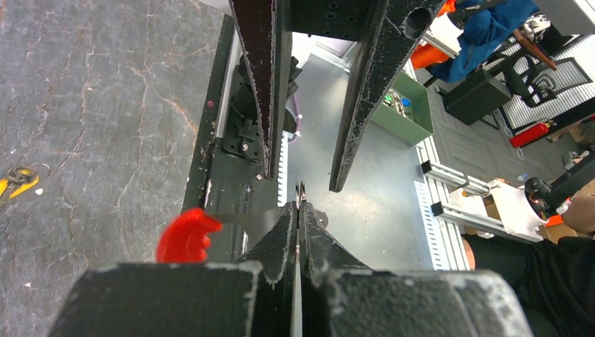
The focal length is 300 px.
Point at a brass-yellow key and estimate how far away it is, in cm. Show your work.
Pixel: (17, 179)
Opposite edges: (7, 172), (21, 194)
Apparent span = sqrt((21 - 7)^2 + (194 - 172)^2) = 26 px
Physical span ≈ 2.8 cm
Distance from the camera = focal length * physical span / apparent span = 300 * 2.8 / 26 = 32.3 cm
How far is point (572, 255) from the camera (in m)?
0.78
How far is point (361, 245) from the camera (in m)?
0.54
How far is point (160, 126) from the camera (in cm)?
44.1
